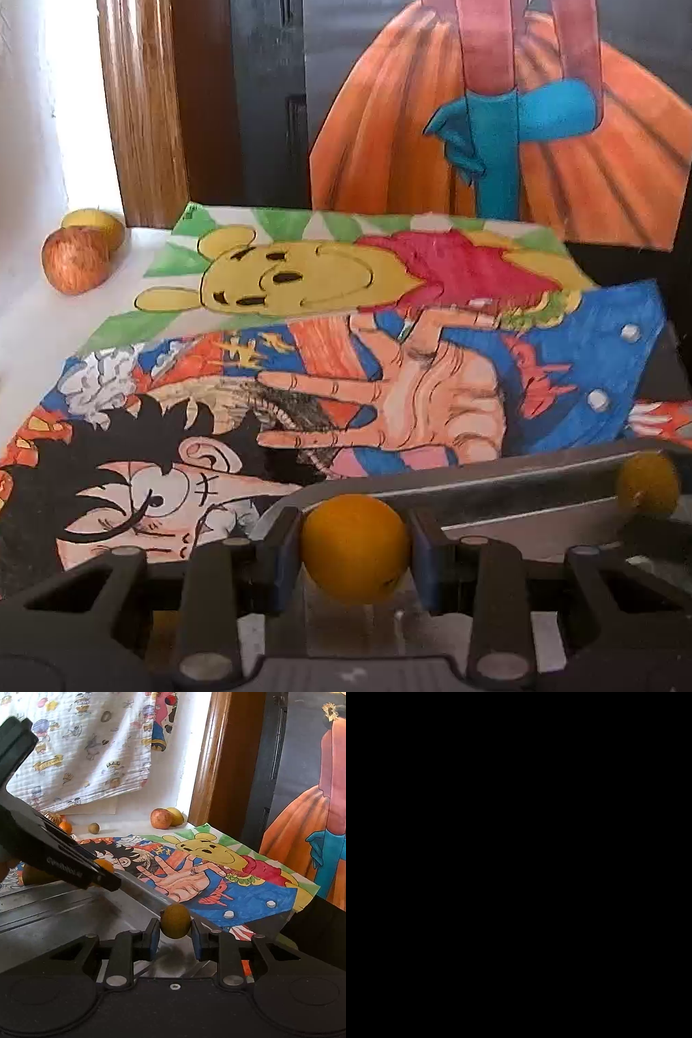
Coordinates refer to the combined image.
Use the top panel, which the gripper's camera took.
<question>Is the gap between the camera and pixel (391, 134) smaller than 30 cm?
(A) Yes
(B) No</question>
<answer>B</answer>
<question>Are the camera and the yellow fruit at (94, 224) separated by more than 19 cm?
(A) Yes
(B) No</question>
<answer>A</answer>
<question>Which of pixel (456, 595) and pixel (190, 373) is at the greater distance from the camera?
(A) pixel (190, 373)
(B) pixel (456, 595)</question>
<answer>A</answer>
